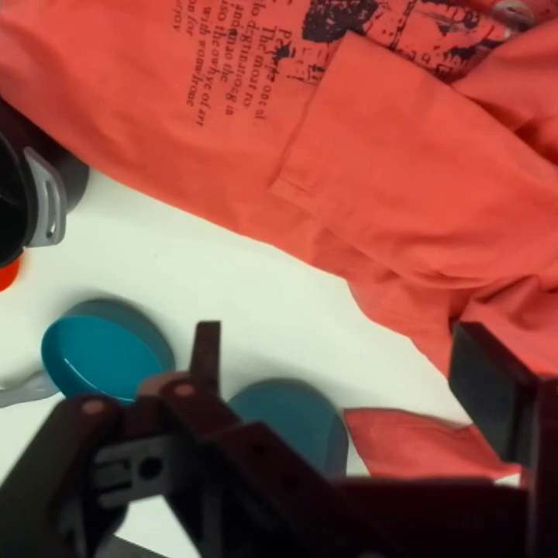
gripper aperture needed for the sleeve located at (411, 173)? Use centimetres. Just the number. -> 10.6
Tell me the actual length of the sleeve located at (411, 173). Use centimetres. Just the number. -> 16.8
Depth of the sleeve located at (411, 173) from the viewer? Use centimetres. Just the number. -> 33.7
